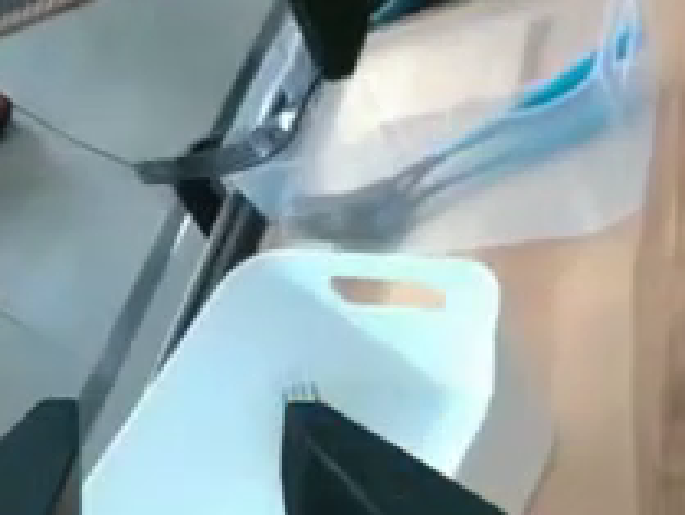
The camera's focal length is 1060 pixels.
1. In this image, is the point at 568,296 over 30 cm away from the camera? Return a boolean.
true
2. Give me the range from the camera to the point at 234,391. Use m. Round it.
I'd estimate 0.48 m.
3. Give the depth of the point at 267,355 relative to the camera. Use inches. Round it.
19 in, roughly.
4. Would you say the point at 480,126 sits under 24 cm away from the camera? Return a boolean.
false
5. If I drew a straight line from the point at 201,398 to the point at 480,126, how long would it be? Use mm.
Close to 217 mm.
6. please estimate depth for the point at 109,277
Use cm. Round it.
234 cm from the camera.
